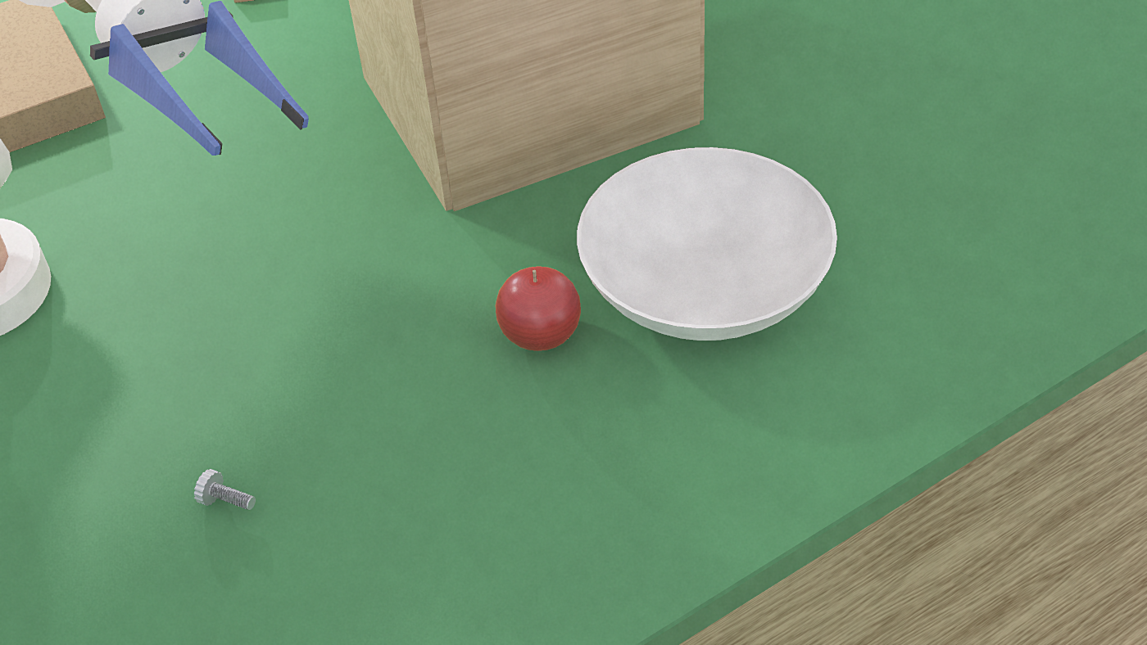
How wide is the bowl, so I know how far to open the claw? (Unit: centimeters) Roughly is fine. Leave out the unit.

19

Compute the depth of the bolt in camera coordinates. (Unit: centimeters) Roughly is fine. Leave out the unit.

103

